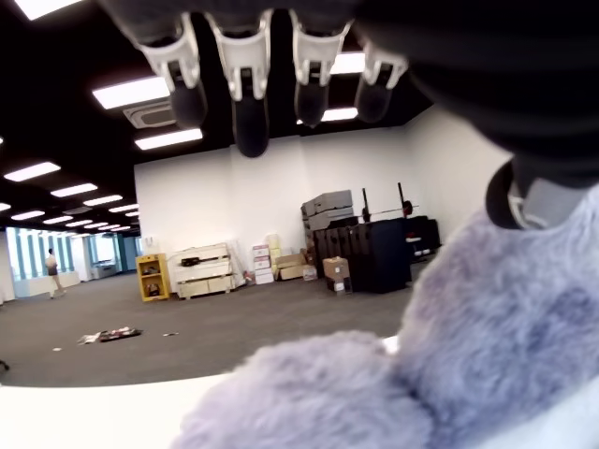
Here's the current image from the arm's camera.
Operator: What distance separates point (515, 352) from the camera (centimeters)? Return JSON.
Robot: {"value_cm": 9.5}
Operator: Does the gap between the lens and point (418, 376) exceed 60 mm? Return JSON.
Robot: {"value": true}
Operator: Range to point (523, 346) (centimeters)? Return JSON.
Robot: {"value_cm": 9.5}
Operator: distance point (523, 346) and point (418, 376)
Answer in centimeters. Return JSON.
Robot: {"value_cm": 3.3}
